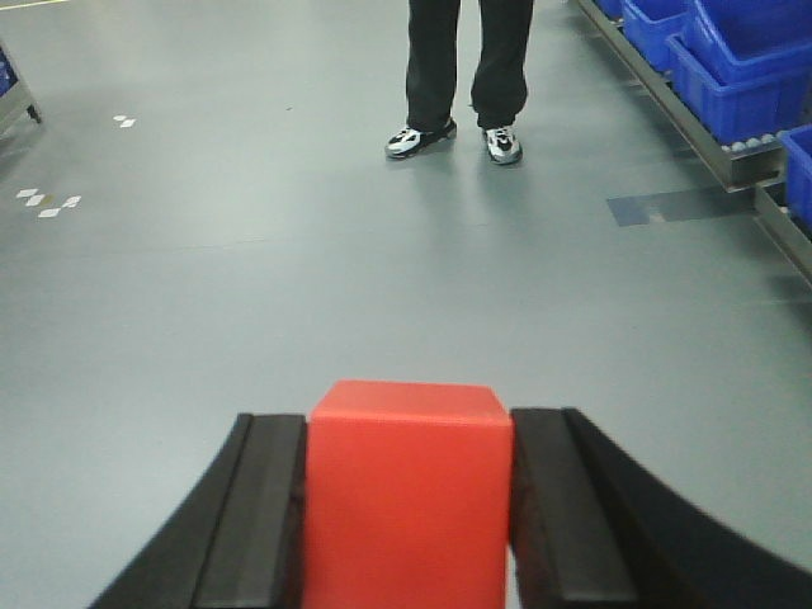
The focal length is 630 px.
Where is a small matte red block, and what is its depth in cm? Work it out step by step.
Location: (410, 459)
Endpoints: (305, 494), (507, 499)
Apparent span = sqrt((507 - 305)**2 + (499 - 494)**2) = 202 px
True span ~ 3.5 cm
Depth = focal length * true span / apparent span = 630 * 3.5 / 202 = 10.9 cm
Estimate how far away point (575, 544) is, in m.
0.090
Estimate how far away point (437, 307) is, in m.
1.556
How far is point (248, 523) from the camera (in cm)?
9.2
